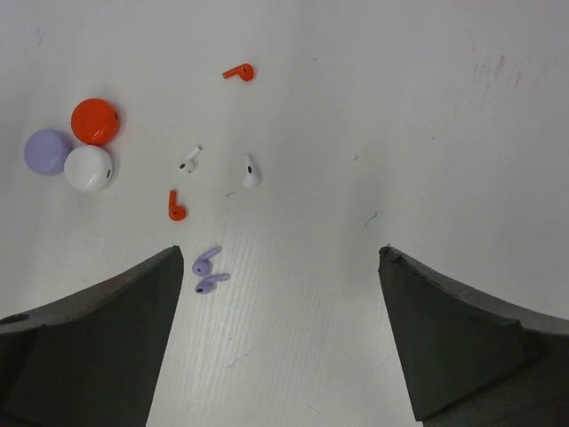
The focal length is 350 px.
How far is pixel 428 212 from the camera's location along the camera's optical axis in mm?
310

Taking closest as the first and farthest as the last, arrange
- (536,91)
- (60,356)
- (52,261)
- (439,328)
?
(60,356) < (439,328) < (536,91) < (52,261)

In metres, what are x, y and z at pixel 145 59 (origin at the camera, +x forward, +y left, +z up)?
(0.371, 0.150, 0.167)

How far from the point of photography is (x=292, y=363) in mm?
314

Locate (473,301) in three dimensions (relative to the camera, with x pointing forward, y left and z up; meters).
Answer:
(0.088, -0.048, -0.022)

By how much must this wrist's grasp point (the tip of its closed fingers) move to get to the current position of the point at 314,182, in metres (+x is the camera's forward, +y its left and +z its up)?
(0.179, -0.030, 0.047)

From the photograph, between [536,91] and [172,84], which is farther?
[172,84]

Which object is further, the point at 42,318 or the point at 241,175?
the point at 241,175

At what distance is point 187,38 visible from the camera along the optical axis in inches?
14.39

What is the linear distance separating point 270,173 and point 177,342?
185 mm

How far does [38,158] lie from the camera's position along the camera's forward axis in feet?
1.170

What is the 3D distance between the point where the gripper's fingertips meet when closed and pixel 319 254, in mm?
176

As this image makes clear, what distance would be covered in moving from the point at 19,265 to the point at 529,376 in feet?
1.476

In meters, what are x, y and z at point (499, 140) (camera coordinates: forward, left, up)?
(0.307, -0.192, 0.066)

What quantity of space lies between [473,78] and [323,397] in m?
0.319

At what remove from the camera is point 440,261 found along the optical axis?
304 millimetres

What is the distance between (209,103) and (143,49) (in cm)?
10.2

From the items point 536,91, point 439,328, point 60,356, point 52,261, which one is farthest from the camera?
point 52,261

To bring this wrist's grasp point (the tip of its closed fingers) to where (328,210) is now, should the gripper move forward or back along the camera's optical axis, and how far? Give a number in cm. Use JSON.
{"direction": "forward", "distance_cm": 17.4}

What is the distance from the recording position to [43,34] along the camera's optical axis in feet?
1.295

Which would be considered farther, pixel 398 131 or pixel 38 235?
pixel 38 235

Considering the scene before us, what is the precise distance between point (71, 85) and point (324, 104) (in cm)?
28.2

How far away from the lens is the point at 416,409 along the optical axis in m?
0.109

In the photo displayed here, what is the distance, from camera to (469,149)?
0.310 metres

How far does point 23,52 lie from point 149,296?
17.26 inches

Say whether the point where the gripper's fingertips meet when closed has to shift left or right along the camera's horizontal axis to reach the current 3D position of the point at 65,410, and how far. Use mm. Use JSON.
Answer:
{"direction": "left", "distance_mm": 45}

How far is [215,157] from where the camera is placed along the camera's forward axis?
34.6cm
